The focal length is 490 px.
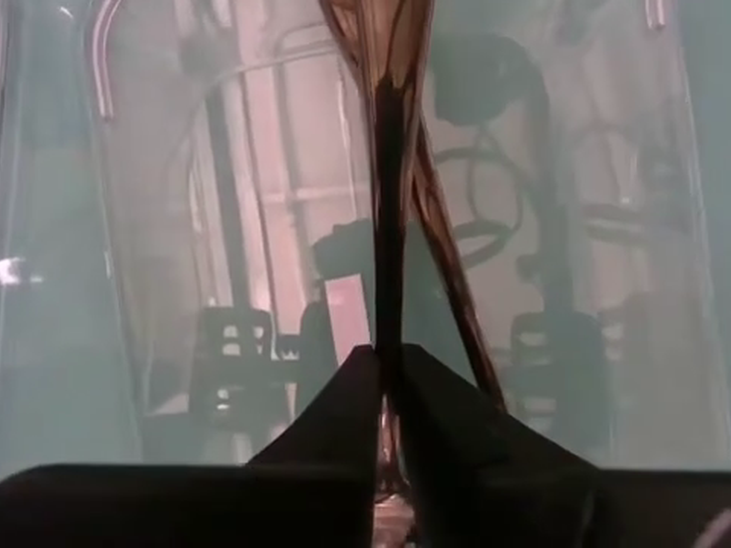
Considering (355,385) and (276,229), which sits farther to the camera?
(276,229)

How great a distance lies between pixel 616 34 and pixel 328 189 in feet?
0.277

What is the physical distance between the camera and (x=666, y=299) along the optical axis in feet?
0.434

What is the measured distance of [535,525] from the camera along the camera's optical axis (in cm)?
4.6

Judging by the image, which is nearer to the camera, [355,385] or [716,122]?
[355,385]

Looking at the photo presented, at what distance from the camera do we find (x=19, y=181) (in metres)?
0.132

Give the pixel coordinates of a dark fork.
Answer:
(387, 183)

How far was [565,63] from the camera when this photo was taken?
131 millimetres

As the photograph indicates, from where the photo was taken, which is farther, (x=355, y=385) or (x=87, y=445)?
(x=87, y=445)

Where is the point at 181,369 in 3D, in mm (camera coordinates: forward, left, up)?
(133, 51, -26)

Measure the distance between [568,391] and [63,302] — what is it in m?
0.140

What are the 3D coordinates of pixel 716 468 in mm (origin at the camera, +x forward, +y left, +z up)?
(134, -92, -51)

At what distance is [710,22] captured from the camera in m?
0.131

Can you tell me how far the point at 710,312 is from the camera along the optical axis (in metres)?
0.133

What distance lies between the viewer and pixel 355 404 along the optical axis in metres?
0.075

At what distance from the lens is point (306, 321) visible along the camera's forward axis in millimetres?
132

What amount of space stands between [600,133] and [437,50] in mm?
47
